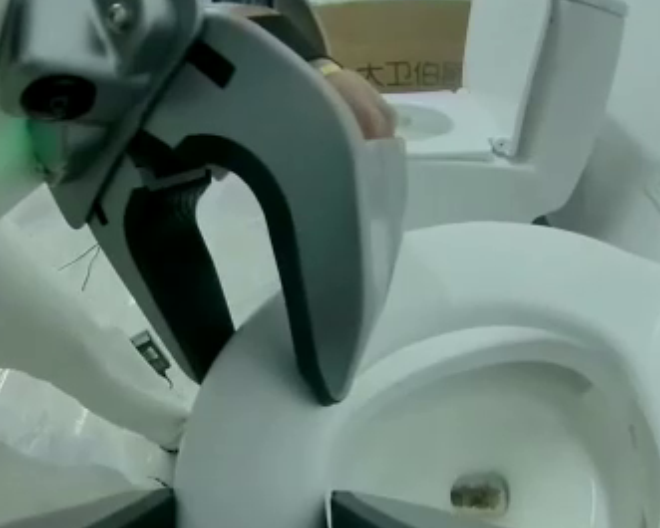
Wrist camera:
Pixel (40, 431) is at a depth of 582 millimetres.
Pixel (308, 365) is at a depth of 86 millimetres.
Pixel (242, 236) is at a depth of 1078 millimetres.
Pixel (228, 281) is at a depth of 926 millimetres.
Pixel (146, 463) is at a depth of 545 millimetres.
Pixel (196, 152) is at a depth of 71 millimetres.
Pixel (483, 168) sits 587 millimetres from the camera.
